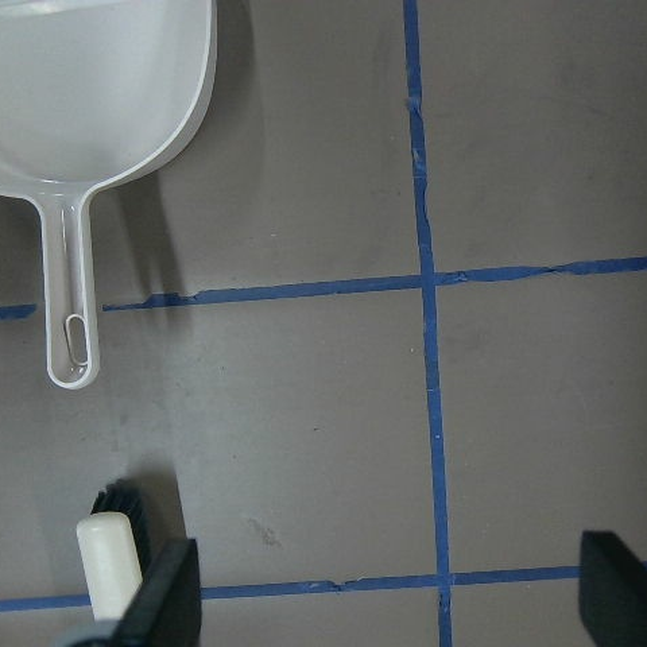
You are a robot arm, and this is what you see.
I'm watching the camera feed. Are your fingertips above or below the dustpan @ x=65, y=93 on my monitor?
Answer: Below.
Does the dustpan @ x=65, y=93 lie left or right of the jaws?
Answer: Left.
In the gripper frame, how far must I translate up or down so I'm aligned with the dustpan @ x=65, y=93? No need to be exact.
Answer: Up: 20 cm.
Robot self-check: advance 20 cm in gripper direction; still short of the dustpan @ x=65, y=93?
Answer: Yes.
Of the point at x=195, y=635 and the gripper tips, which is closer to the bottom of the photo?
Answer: The point at x=195, y=635.
